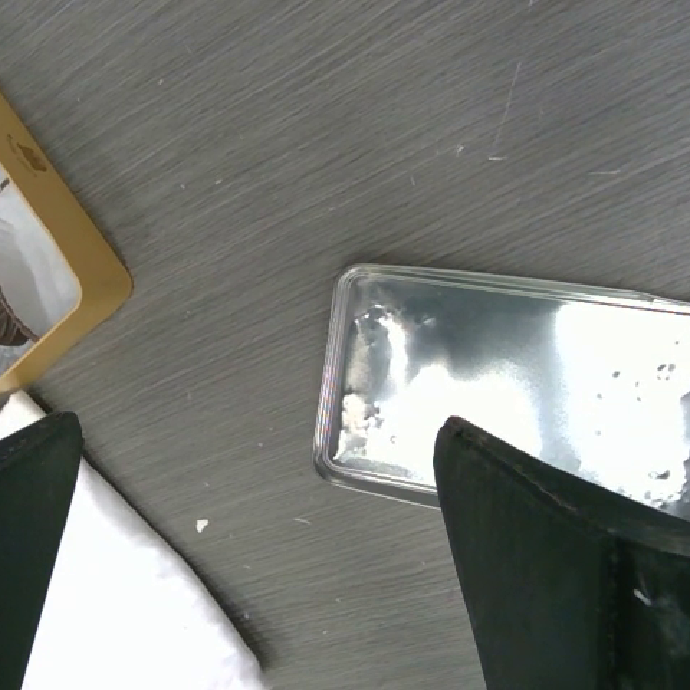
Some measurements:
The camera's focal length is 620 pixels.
Under 70 centimetres from my fingertips to the white cloth located at column 138, row 633? (Y/N)
Y.
